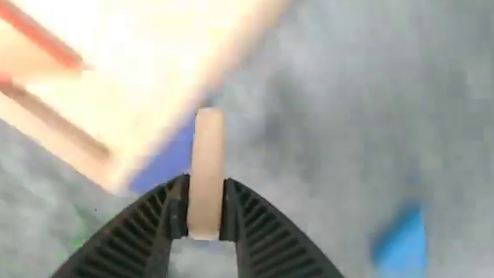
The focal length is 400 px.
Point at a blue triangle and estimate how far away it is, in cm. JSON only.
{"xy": [401, 244], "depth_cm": 19.7}
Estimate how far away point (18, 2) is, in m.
0.143
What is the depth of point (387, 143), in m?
0.182
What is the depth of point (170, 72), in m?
0.157
